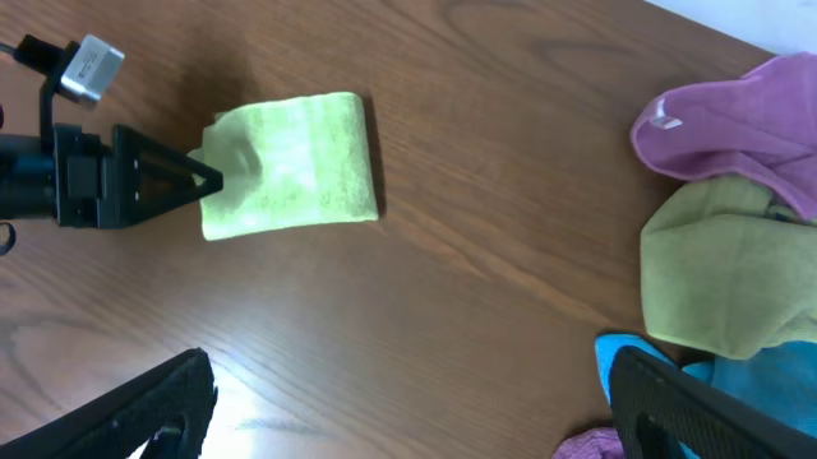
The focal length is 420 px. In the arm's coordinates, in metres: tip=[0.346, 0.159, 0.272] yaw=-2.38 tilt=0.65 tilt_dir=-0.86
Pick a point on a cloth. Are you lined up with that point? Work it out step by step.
Cloth: at (285, 147)
Where the gripper would land if it went straight down: (393, 337)
Error right in the picture ≈ -0.097 m
Error up in the picture ≈ 0.163 m
Picture right, in the arm's axes = (cos(yaw), sin(yaw)) = (cos(-2.38), sin(-2.38)) = (-0.724, -0.690)
Picture up, in the arm's axes = (-sin(yaw), cos(yaw)) = (0.690, -0.724)
Move = error right * picture right + error up * picture up = -0.097 * (-0.724, -0.690) + 0.163 * (0.690, -0.724) = (0.183, -0.051) m
New position = tip + move = (0.346, 0.159) + (0.183, -0.051) = (0.529, 0.108) m
Length of the move = sqrt(0.183^2 + (-0.051)^2) = 0.190 m
Lined up (within 0.02 m)? 0.190 >= 0.02, so no
